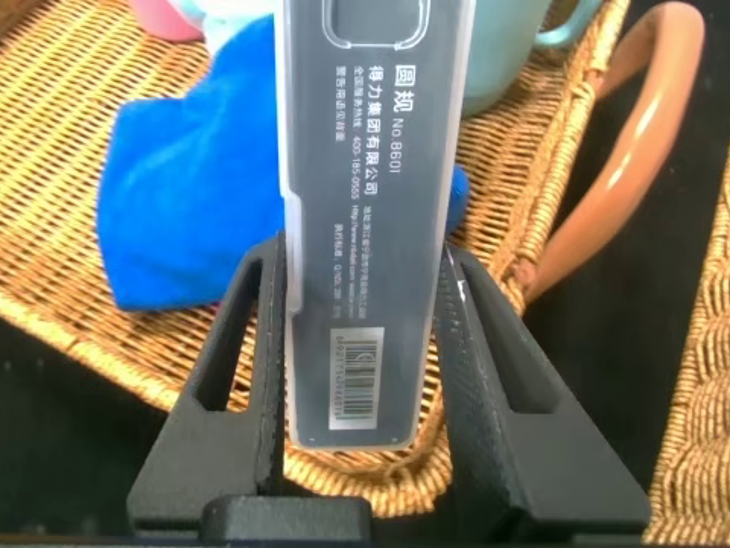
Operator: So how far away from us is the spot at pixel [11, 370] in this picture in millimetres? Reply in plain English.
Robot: The distance from the camera to the spot at pixel [11, 370] comes out to 240 millimeters.
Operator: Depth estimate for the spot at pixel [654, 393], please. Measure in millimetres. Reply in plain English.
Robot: The picture puts the spot at pixel [654, 393] at a depth of 232 millimeters.
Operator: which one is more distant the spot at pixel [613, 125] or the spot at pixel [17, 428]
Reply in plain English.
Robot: Looking at the spot at pixel [613, 125] and the spot at pixel [17, 428], the one further back is the spot at pixel [613, 125].
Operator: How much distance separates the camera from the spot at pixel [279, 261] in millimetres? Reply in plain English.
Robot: The spot at pixel [279, 261] is at a depth of 109 millimeters.
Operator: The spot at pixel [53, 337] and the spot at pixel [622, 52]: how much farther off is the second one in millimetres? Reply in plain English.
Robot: How much farther the spot at pixel [622, 52] is than the spot at pixel [53, 337] from the camera: 70 millimeters.
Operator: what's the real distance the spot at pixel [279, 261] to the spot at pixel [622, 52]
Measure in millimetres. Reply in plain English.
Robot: Between the spot at pixel [279, 261] and the spot at pixel [622, 52], the distance is 222 millimeters.
